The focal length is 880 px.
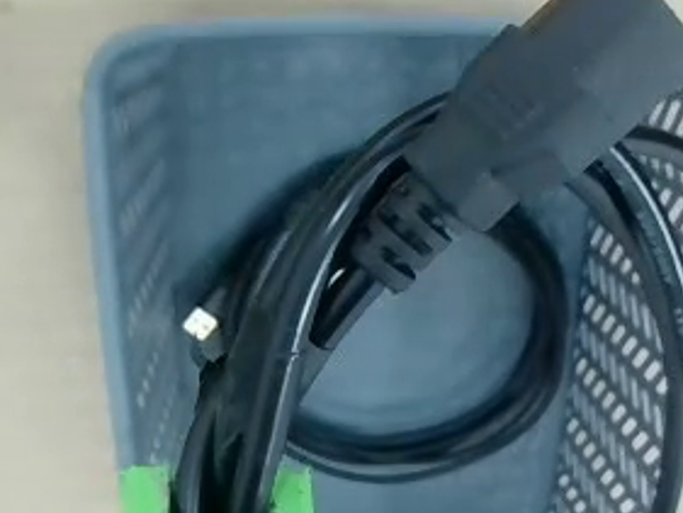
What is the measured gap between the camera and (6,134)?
391 mm

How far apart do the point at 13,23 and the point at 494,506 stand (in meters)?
0.352

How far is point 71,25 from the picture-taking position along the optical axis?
1.239ft

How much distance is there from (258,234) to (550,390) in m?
0.164

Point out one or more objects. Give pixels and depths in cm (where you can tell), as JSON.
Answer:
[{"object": "cable", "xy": [545, 120]}, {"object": "basket", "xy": [115, 249], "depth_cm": 28.5}]

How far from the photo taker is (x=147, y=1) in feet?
1.235

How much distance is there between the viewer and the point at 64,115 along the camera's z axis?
0.391 meters

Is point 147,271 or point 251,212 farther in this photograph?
point 251,212

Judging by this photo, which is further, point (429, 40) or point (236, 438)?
point (429, 40)

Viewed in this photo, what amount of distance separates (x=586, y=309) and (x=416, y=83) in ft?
0.454

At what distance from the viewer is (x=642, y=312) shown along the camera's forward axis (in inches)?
14.12

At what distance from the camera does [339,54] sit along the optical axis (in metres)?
0.386

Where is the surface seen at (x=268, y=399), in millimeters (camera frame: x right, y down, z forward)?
(-11, 21, 127)

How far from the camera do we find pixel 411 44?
386mm

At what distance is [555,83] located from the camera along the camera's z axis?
0.108 metres

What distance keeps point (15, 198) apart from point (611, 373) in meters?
0.292

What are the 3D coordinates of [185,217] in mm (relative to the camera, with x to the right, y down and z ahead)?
(-72, -18, 404)

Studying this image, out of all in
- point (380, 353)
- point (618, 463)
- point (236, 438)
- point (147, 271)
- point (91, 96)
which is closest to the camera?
point (236, 438)
